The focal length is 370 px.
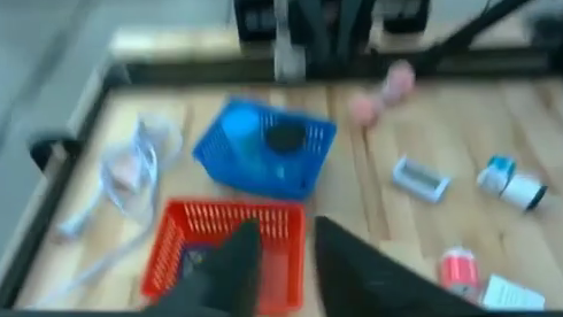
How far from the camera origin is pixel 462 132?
53.6cm

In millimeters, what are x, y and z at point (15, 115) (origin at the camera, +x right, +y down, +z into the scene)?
(-1413, -230, 1864)

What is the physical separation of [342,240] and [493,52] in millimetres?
658

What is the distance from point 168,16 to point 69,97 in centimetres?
88.9

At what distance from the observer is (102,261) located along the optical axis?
41.2 cm

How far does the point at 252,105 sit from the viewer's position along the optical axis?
1.480 feet

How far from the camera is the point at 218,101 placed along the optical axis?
0.59 metres

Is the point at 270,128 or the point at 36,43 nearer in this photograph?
the point at 270,128

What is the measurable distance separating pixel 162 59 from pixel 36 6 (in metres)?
2.73

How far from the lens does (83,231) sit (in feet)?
1.45

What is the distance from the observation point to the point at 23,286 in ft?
1.29

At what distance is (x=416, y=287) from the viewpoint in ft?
0.22

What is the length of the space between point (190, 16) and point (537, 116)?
2.30m

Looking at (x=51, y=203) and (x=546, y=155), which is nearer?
(x=51, y=203)

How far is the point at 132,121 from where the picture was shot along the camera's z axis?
0.57 meters

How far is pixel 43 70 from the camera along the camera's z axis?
6.951 ft

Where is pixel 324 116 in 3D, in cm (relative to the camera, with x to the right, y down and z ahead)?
(6.3, -6.2, 56.5)

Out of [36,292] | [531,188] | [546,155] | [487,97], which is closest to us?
[36,292]

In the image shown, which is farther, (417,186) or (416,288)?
(417,186)

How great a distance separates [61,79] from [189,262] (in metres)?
2.10

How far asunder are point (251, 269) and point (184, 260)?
361mm

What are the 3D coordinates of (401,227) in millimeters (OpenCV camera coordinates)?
(138, 81, 441)

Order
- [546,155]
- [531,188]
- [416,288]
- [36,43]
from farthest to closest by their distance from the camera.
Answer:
[36,43] → [546,155] → [531,188] → [416,288]
